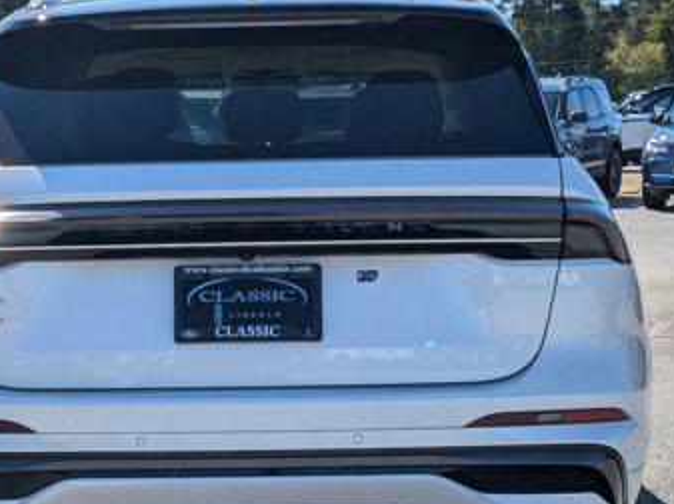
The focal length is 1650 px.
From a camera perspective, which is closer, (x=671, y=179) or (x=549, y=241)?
(x=549, y=241)

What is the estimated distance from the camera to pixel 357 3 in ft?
14.9

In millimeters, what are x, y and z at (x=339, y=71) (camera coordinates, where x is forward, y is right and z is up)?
(4484, 5, 490)

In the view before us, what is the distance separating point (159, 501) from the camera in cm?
389

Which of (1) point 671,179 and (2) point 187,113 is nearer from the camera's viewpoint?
(2) point 187,113

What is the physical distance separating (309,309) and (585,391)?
2.29 feet

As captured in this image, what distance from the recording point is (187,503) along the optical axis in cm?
390

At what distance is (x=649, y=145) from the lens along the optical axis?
22279mm

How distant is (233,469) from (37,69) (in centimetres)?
133

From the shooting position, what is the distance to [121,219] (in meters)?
3.90

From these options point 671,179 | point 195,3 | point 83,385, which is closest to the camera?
point 83,385

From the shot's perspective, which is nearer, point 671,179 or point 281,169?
point 281,169

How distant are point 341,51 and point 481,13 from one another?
0.42 meters

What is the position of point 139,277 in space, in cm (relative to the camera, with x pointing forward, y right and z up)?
(394, -48, -6)

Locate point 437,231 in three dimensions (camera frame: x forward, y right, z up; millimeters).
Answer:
(3936, 238, 50)

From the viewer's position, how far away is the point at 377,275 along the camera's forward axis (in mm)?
3946

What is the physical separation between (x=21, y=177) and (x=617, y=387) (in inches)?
61.2

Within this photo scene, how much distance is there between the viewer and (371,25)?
452 cm

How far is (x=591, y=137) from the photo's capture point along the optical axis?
81.1 feet

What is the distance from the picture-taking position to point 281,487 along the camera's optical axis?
3877mm

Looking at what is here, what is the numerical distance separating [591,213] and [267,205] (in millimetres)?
804

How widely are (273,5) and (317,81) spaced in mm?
251

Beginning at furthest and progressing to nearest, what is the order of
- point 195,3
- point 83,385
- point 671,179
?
1. point 671,179
2. point 195,3
3. point 83,385
